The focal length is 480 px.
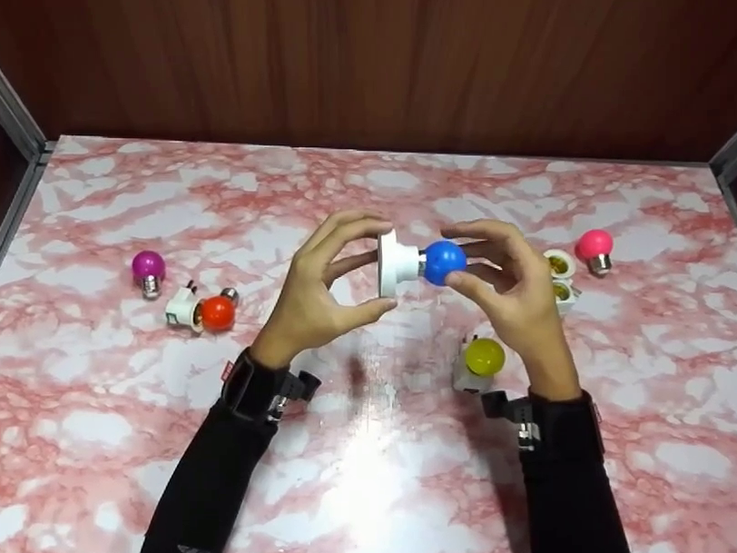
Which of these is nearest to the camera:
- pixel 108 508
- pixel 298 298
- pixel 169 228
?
pixel 298 298

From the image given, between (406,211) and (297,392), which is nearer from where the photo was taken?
(297,392)

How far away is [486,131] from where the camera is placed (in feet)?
2.720

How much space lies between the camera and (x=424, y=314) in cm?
66.7

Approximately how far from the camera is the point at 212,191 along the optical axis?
2.455ft

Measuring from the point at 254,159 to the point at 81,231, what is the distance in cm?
29.0

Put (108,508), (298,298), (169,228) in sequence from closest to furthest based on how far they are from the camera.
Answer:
(298,298) < (108,508) < (169,228)

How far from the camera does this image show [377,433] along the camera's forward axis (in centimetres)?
57.6

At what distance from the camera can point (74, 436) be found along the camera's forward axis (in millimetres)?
538

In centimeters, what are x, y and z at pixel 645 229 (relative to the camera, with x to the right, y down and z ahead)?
(42.3, -7.2, 77.9)

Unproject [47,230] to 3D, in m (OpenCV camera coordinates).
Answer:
(-0.486, -0.070, 0.685)

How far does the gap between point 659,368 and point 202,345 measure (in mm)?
598

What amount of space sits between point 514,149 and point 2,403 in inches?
33.49

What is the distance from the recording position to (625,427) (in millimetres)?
611

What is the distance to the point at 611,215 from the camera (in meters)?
0.787

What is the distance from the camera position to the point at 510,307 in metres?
0.439

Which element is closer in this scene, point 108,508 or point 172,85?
point 108,508

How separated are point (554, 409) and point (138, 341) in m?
0.503

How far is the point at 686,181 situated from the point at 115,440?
0.940 metres

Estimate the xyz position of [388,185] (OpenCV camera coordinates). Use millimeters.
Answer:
(30, -147, 785)

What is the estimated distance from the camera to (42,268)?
2.140 ft

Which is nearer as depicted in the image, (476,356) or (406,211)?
(476,356)

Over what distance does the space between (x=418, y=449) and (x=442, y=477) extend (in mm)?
41
